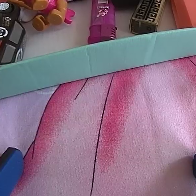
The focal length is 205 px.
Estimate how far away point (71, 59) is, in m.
0.112
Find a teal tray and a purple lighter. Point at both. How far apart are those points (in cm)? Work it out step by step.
Teal tray: at (125, 55), depth ≈ 12.1 cm
Purple lighter: at (100, 14), depth ≈ 15.0 cm
Gap in the image plane ≈ 4.1 cm
Depth gap = 15.0 − 12.1 = 2.9 cm
Total distance = √(gap in the image plane² + depth gap²) = √(4.1² + 2.9²) = 5.0 cm
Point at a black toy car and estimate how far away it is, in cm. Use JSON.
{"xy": [0, 41], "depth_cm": 11.5}
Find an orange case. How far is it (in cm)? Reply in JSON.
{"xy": [188, 4], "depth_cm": 14.4}
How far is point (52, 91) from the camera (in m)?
0.129
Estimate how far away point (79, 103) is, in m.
0.123
